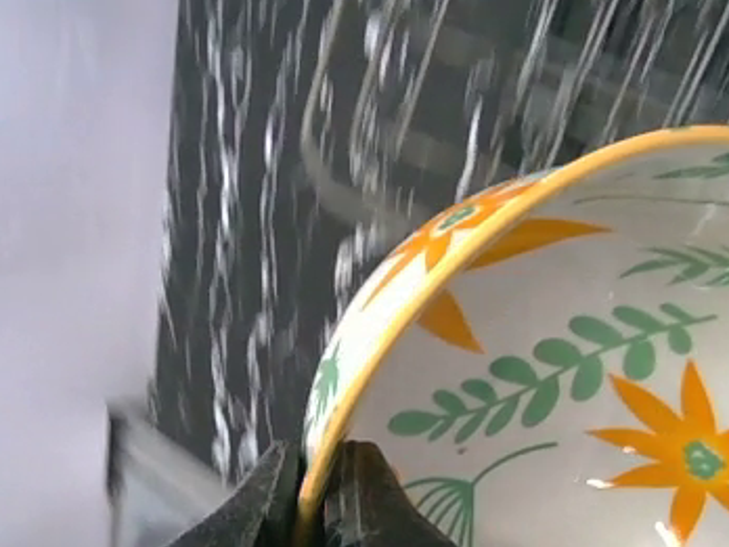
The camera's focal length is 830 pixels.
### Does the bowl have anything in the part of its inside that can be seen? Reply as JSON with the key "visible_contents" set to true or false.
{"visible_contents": false}

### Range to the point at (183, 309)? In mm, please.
744

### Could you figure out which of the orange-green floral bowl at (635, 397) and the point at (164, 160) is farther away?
point at (164, 160)

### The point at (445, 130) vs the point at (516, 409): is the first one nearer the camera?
No.

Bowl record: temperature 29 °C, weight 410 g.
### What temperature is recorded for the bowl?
29 °C

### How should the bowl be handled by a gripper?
Grip the rim gently but firmly.

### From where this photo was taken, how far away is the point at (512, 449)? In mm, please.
189

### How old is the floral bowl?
Can't tell from the photo.

